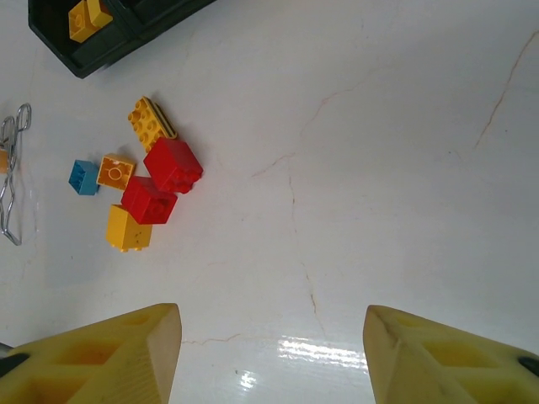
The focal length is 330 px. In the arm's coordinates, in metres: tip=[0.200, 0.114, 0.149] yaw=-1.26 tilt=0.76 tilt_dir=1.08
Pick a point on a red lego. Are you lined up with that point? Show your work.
Red lego: at (174, 168)
Going straight down, the gripper lands at: (393, 265)
Error right in the picture ≈ -0.171 m
Error up in the picture ≈ 0.073 m
Picture right, in the arm's axes = (cos(yaw), sin(yaw)) = (cos(-1.26), sin(-1.26)) = (0.306, -0.952)
Picture up, in the arm's axes = (-sin(yaw), cos(yaw)) = (0.952, 0.306)
Move = error right × picture right + error up × picture up = -0.171 × (0.306, -0.952) + 0.073 × (0.952, 0.306) = (0.017, 0.185) m
New position = tip + move = (0.200, 0.114) + (0.017, 0.185) = (0.217, 0.299) m
Distance to move = √(0.017² + 0.185²) = 0.186 m
Lined up (within 0.02 m)? 0.186 ≥ 0.02, so no
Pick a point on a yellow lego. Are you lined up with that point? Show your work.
Yellow lego: at (150, 124)
Going straight down, the gripper lands at: (393, 265)
Error right in the picture ≈ -0.216 m
Error up in the picture ≈ 0.121 m
Picture right, in the arm's axes = (cos(yaw), sin(yaw)) = (cos(-1.26), sin(-1.26)) = (0.306, -0.952)
Picture up, in the arm's axes = (-sin(yaw), cos(yaw)) = (0.952, 0.306)
Move = error right × picture right + error up × picture up = -0.216 × (0.306, -0.952) + 0.121 × (0.952, 0.306) = (0.049, 0.243) m
New position = tip + move = (0.200, 0.114) + (0.049, 0.243) = (0.249, 0.357) m
Distance to move = √(0.049² + 0.243²) = 0.248 m
Lined up (within 0.02 m)? 0.248 ≥ 0.02, so no
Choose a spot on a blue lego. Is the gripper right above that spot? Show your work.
Blue lego: at (82, 178)
Going straight down, the gripper lands at: (393, 265)
Error right in the picture ≈ -0.362 m
Error up in the picture ≈ 0.080 m
Picture right, in the arm's axes = (cos(yaw), sin(yaw)) = (cos(-1.26), sin(-1.26)) = (0.306, -0.952)
Picture up, in the arm's axes = (-sin(yaw), cos(yaw)) = (0.952, 0.306)
Move = error right × picture right + error up × picture up = -0.362 × (0.306, -0.952) + 0.080 × (0.952, 0.306) = (-0.035, 0.369) m
New position = tip + move = (0.200, 0.114) + (-0.035, 0.369) = (0.165, 0.483) m
Distance to move = √((-0.035)² + 0.369²) = 0.371 m
Lined up (within 0.02 m)? 0.371 ≥ 0.02, so no
